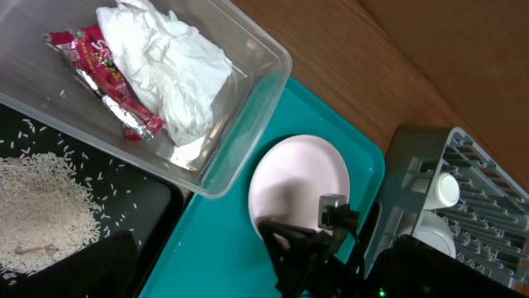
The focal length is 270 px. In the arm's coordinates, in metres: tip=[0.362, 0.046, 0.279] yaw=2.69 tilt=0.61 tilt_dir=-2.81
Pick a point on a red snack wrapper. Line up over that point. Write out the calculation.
Red snack wrapper: pixel (81, 45)
Going straight down, the gripper lands at: (173, 173)
Gap right in the picture ≈ -0.087 m
Gap up in the picture ≈ 0.130 m
Picture right, in the arm's axes = (cos(yaw), sin(yaw)) = (cos(2.69), sin(2.69)) = (-0.900, 0.436)
Picture up, in the arm's axes = (-sin(yaw), cos(yaw)) = (-0.436, -0.900)
Move = gap right × picture right + gap up × picture up = -0.087 × (-0.900, 0.436) + 0.130 × (-0.436, -0.900) = (0.022, -0.155) m
New position = tip + move = (0.362, 0.046) + (0.022, -0.155) = (0.384, -0.109) m
Length of the move = √(0.022² + (-0.155)²) = 0.157 m
Already lined up (within 0.02 m)? 0.157 ≥ 0.02, so no
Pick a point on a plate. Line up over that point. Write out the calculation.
Plate: pixel (300, 173)
Going straight down, the gripper lands at: (173, 173)
Gap right in the picture ≈ 0.206 m
Gap up in the picture ≈ -0.017 m
Picture right, in the arm's axes = (cos(yaw), sin(yaw)) = (cos(2.69), sin(2.69)) = (-0.900, 0.436)
Picture up, in the arm's axes = (-sin(yaw), cos(yaw)) = (-0.436, -0.900)
Move = gap right × picture right + gap up × picture up = 0.206 × (-0.900, 0.436) + (-0.017) × (-0.436, -0.900) = (-0.178, 0.105) m
New position = tip + move = (0.362, 0.046) + (-0.178, 0.105) = (0.184, 0.151) m
Length of the move = √((-0.178)² + 0.105²) = 0.207 m
Already lined up (within 0.02 m)? 0.207 ≥ 0.02, so no
